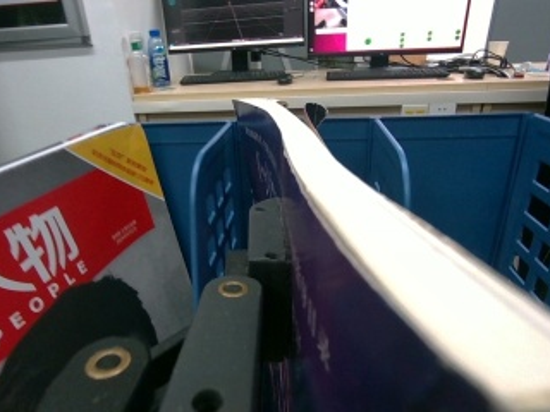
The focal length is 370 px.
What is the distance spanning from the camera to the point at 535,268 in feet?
0.653

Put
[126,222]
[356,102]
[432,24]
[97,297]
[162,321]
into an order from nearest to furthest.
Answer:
[97,297] < [126,222] < [162,321] < [356,102] < [432,24]

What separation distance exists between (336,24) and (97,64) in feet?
3.027

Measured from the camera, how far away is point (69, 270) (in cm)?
17.3

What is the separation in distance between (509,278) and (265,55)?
6.088 feet

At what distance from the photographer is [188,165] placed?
0.232 m

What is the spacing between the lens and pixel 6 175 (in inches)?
5.90

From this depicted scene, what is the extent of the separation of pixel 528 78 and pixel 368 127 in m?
1.355

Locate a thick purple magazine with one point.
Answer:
(382, 258)

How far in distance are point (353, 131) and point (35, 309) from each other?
182 mm

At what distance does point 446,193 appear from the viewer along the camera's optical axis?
8.92 inches

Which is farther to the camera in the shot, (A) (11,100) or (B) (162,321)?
(A) (11,100)

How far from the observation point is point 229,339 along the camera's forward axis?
6.5cm

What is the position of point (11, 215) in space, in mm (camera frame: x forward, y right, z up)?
(150, -109, -4)

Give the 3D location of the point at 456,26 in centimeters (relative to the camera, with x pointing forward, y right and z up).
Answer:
(143.1, 68.8, 68.2)

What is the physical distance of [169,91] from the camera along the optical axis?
53.99 inches

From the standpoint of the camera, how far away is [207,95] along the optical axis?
4.301 ft

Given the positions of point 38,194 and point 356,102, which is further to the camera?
point 356,102
